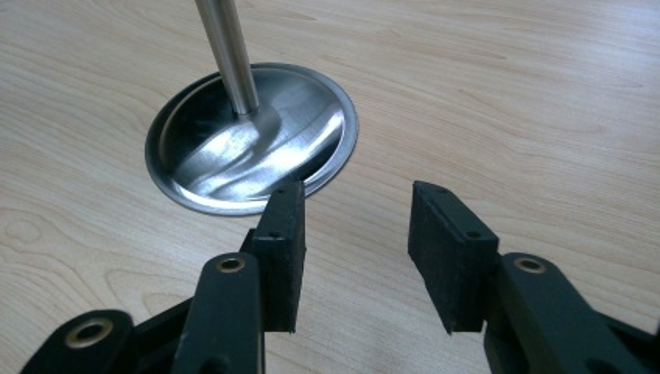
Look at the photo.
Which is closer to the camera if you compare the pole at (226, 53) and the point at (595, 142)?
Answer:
The pole at (226, 53).
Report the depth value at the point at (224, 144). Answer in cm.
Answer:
22.1 cm.
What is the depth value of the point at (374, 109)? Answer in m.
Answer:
0.248 m.
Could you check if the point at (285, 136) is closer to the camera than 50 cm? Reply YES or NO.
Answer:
YES.
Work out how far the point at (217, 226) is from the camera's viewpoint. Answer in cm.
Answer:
19.5 cm.
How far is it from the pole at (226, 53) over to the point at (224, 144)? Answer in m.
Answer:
0.057 m.
